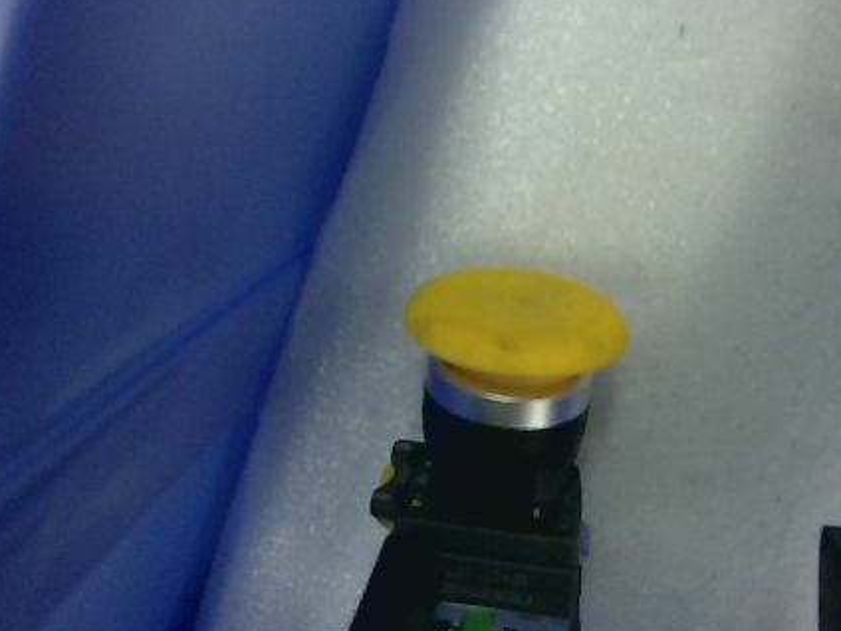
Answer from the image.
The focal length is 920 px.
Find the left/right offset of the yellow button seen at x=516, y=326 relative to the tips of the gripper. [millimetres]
18 mm left
